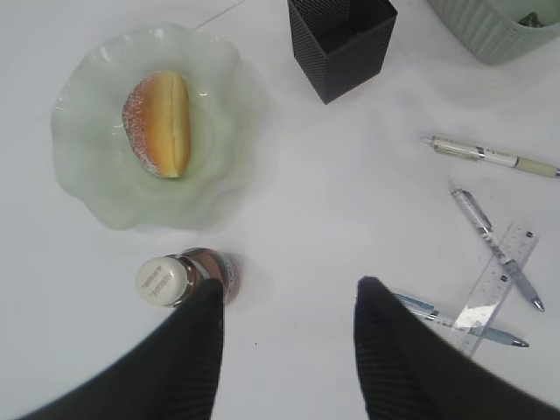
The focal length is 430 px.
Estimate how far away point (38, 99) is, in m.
0.51
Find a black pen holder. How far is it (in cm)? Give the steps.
Pixel: (341, 34)
Edges: (294, 52), (385, 52)
Apparent span = 385 − 294 = 91 px
Physical span ≈ 9.4 cm
Distance from the camera = focal length × physical span / apparent span = 430 × 9.4 / 91 = 44.4 cm
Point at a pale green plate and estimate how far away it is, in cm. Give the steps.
Pixel: (98, 168)
Edges: (131, 227), (176, 25)
Apparent span = √((176 − 131)² + (227 − 25)²) = 207 px
Physical span ≈ 21.4 cm
Distance from the camera = focal length × physical span / apparent span = 430 × 21.4 / 207 = 44.5 cm
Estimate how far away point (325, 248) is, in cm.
44.2
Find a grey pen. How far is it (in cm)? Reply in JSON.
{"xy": [464, 197], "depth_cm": 43.2}
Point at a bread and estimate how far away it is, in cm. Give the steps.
Pixel: (156, 107)
Edges: (154, 74), (158, 175)
Apparent span = √((158 − 154)² + (175 − 74)²) = 101 px
Physical span ≈ 10.5 cm
Distance from the camera = focal length × physical span / apparent span = 430 × 10.5 / 101 = 44.7 cm
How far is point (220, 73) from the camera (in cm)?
46.0
